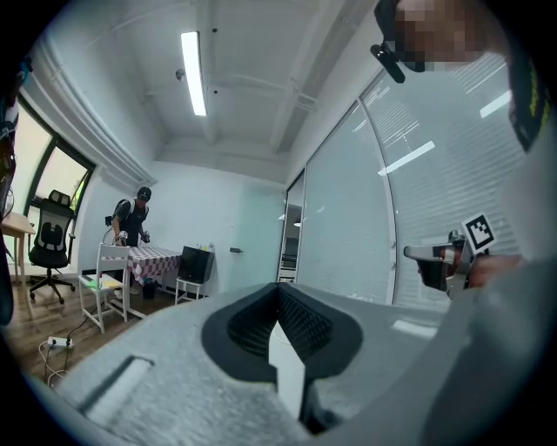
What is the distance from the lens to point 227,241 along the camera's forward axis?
2.25 meters

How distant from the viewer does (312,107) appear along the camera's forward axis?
1.75 meters

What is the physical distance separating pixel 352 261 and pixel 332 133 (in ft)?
4.23

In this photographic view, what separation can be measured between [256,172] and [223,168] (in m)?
0.72

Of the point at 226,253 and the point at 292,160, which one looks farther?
the point at 292,160

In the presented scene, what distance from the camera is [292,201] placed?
2.70 metres

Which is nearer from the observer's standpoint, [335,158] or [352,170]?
[352,170]

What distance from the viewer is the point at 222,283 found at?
82.37 inches

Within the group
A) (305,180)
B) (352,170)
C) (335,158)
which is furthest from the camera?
(305,180)

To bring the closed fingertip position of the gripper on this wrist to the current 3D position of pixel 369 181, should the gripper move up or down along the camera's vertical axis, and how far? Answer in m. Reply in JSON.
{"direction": "up", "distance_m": 0.291}

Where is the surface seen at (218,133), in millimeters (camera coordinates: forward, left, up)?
(2588, 1377, 2021)

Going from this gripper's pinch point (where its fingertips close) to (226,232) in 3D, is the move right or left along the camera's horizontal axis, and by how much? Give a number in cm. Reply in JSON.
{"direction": "left", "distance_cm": 93.6}

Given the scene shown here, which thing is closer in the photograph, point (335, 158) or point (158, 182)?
point (335, 158)

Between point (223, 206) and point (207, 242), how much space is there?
73.2cm

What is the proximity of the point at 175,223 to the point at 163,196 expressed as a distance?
2.140 ft

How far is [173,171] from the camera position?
7.399ft

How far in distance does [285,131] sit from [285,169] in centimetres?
85.1

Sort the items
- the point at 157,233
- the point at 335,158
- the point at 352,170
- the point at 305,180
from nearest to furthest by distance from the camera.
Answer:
the point at 352,170
the point at 335,158
the point at 305,180
the point at 157,233

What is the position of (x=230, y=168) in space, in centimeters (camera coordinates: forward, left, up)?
(262.0, 102.4, 111.0)

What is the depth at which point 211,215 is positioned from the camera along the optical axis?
7.467 feet

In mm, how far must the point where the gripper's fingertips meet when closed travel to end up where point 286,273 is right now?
2469

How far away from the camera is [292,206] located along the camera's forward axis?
2699mm

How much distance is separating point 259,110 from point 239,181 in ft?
4.83

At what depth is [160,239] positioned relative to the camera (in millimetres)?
1953

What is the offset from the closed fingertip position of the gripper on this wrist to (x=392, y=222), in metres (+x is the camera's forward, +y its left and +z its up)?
(0.405, -0.540, 0.042)

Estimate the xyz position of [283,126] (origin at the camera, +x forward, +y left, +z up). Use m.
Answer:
(2.260, -0.104, 1.838)

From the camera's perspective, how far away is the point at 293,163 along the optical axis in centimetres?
252.7
